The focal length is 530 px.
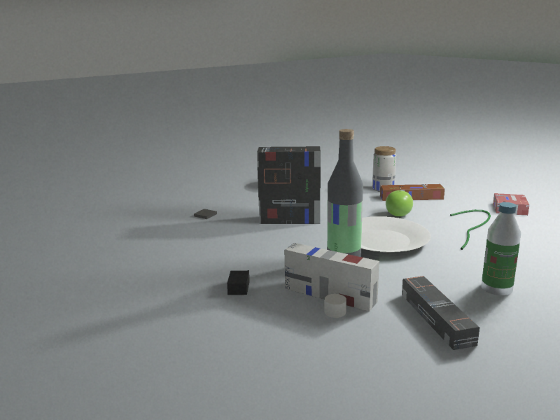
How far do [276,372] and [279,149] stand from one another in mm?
686

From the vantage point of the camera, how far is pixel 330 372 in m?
0.836

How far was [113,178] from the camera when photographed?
1875 millimetres

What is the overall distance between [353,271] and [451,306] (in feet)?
0.604

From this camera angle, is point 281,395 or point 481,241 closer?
point 281,395

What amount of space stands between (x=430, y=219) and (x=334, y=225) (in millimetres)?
412

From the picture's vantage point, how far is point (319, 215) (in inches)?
55.71

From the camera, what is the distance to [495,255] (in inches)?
40.40

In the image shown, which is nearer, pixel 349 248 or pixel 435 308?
pixel 435 308

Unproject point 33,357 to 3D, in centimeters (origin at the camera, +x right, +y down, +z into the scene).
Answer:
(-41.2, 24.7, 89.0)

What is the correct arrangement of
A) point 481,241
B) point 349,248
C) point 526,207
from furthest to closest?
point 526,207
point 481,241
point 349,248

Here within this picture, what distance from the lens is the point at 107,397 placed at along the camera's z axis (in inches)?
31.14

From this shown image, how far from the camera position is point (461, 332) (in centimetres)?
87.2

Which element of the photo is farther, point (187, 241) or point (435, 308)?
point (187, 241)

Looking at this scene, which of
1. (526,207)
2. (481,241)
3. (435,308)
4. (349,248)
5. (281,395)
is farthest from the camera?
(526,207)

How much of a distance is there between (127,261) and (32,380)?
0.427m

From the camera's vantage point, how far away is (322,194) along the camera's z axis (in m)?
1.650

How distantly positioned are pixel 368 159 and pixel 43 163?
4.174 ft

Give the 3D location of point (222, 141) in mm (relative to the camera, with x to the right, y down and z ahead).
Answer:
(-260, -310, 2388)

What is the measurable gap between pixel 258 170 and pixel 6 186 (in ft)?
3.200

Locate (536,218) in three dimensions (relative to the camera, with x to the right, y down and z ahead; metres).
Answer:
(0.689, 0.022, 1.428)

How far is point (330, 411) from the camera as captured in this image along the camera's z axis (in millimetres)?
752

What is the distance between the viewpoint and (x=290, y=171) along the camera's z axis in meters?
1.376
